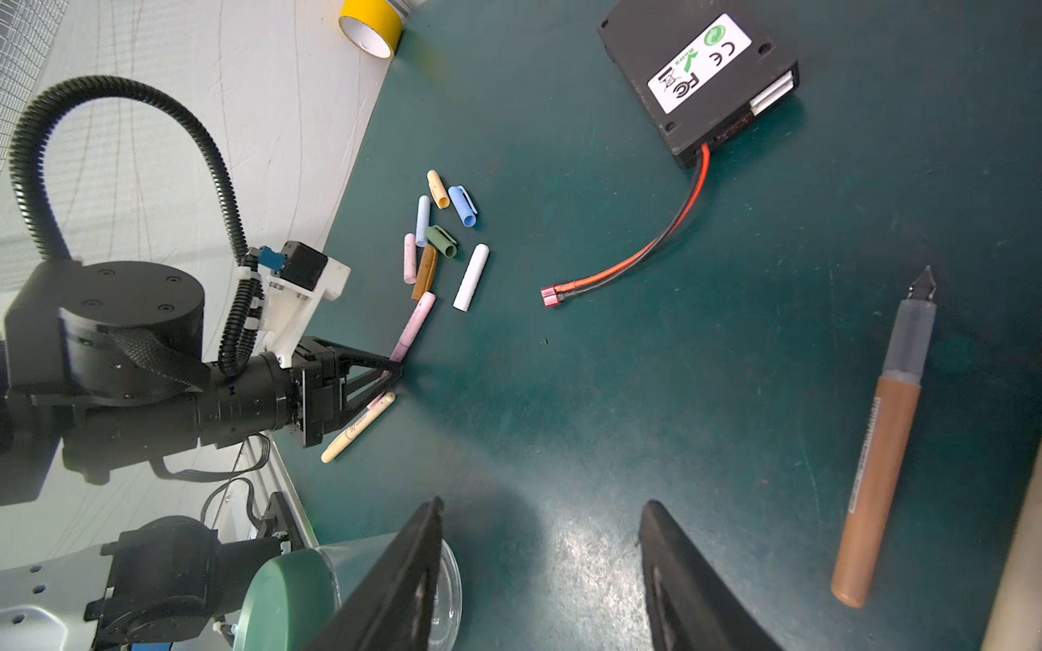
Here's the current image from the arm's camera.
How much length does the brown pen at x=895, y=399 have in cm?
About 12.8 cm
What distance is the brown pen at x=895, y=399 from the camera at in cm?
About 13.9 cm
